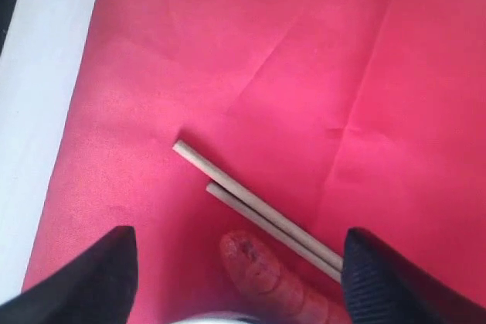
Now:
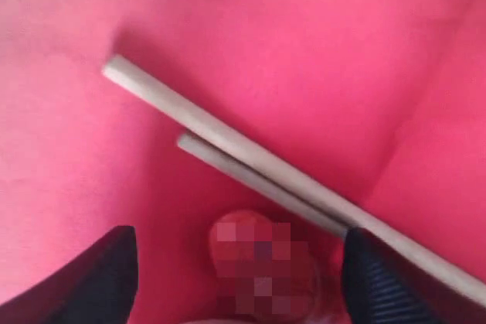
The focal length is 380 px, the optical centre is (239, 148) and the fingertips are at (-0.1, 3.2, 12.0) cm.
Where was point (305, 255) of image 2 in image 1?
[276, 256]
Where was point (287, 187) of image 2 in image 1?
[266, 217]
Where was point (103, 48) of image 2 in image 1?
[173, 136]
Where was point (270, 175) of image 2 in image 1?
[257, 210]
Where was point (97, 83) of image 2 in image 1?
[169, 153]
